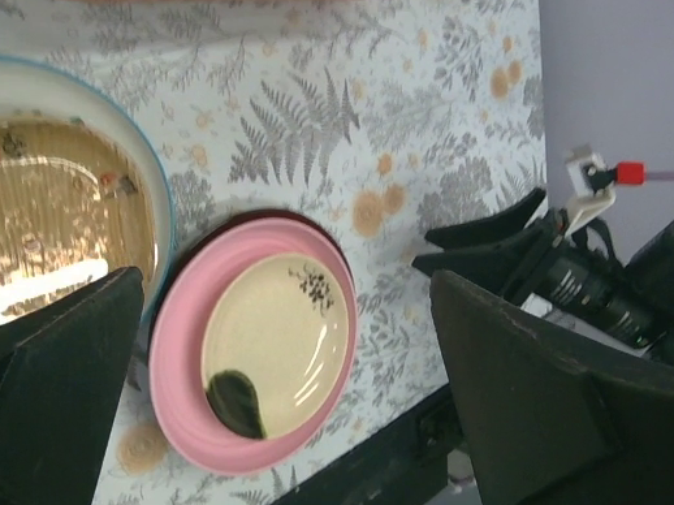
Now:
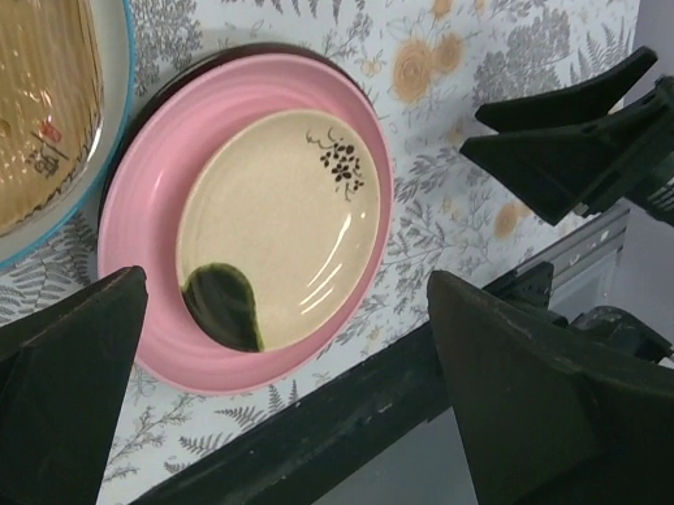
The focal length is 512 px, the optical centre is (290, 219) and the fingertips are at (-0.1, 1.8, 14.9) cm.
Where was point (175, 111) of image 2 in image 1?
[200, 262]
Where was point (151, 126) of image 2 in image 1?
[185, 273]
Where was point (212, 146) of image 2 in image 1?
[224, 284]
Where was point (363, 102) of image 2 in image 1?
[327, 244]
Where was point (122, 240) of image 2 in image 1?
[165, 356]
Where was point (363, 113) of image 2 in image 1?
[328, 251]
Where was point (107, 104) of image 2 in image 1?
[156, 257]
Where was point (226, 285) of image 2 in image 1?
[237, 386]
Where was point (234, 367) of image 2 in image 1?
[245, 453]
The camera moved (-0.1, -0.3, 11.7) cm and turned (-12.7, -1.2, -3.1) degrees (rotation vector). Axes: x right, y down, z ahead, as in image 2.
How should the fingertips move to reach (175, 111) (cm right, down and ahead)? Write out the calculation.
Match in image 1: (200, 262)
Lens distortion: small
Without the rotation = (200, 262) rotated by (12.7, 1.2, 3.1) degrees = (211, 143)
Disparity in x = 211 - 175 = 36 px
Pixels from centre = 211 - 290 = -79 px
Depth = (focal length × move right - pixels from centre × move ahead) / disparity = (512 × (-0.1) - (-79) × 11.7) / 36 = (-51.2 - (-924.3)) / 36 = 873.1 / 36 = 24.3 cm
Right of the camera = (x - centre x) × depth / focal length = (175 - 290) × 24.3 / 512 = -5.5 cm
Down from the camera = (y - centre y) × depth / focal length = (111 - 219) × 24.3 / 512 = -5.1 cm
From the fingertips = (right, down, depth) - fingertips = (-5.5, -5.1, 24.3) - (-0.1, 1.8, 14.9) = (-5.4, -6.9, 9.4) cm
Is that point where the fingertips would close? no
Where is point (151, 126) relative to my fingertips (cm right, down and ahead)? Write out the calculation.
Match in image 1: (185, 273)
Lens distortion: small
Without the rotation = (185, 273) rotated by (12.7, 1.2, 3.1) degrees = (196, 154)
Disparity in x = 196 - 151 = 45 px
Pixels from centre = 196 - 290 = -94 px
Depth = (focal length × move right - pixels from centre × move ahead) / disparity = (512 × (-0.1) - (-94) × 11.7) / 45 = (-51.2 - (-1099.8)) / 45 = 1048.6 / 45 = 23.3 cm
Right of the camera = (x - centre x) × depth / focal length = (151 - 290) × 23.3 / 512 = -6.3 cm
Down from the camera = (y - centre y) × depth / focal length = (126 - 219) × 23.3 / 512 = -4.2 cm
From the fingertips = (right, down, depth) - fingertips = (-6.3, -4.2, 23.3) - (-0.1, 1.8, 14.9) = (-6.2, -6.0, 8.4) cm
Is that point where the fingertips would close? no
